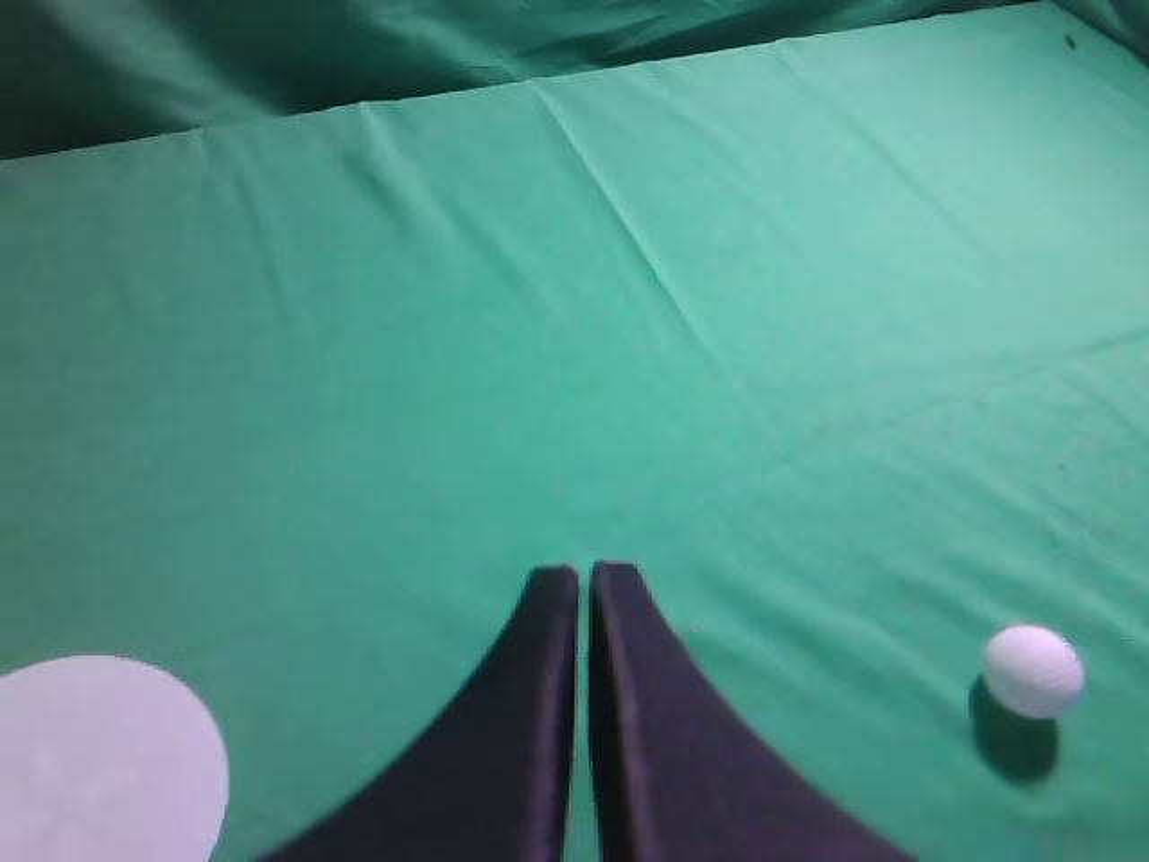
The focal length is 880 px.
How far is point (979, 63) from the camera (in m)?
0.75
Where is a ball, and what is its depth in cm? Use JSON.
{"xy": [1034, 672], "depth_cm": 38.5}
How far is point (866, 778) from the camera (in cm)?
38.2
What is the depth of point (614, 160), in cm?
62.1
